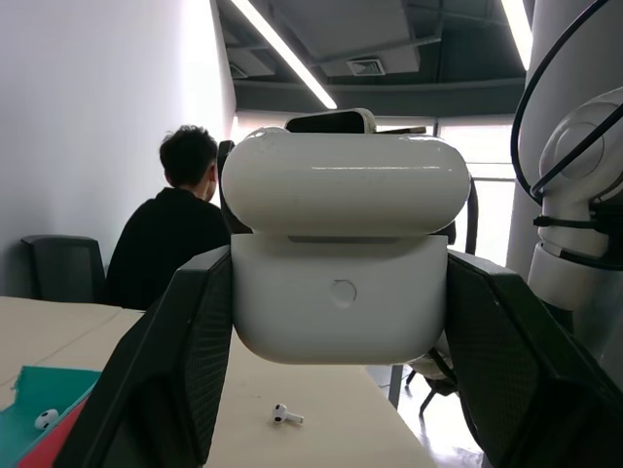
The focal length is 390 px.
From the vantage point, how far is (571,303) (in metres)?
0.301

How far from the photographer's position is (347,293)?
86 mm

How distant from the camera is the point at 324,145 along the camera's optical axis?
7.8 cm

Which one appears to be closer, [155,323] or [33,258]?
[155,323]

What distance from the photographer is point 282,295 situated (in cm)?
8.6

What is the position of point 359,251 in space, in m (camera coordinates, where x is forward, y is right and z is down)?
(0.086, 0.011, 0.003)

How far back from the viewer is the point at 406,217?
3.03 inches

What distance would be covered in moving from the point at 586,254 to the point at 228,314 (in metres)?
0.306

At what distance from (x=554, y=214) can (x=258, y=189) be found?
1.025 feet

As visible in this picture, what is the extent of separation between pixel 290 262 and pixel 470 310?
0.039m

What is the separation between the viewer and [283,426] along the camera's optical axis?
358mm

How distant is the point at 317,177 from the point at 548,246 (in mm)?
309

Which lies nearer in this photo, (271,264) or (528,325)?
(528,325)

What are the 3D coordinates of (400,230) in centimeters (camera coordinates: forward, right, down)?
(8.0, 1.8, -0.1)

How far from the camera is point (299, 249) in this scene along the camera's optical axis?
0.085 metres

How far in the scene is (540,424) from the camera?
0.062m

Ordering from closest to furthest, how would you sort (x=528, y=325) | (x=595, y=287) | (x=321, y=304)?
(x=528, y=325), (x=321, y=304), (x=595, y=287)
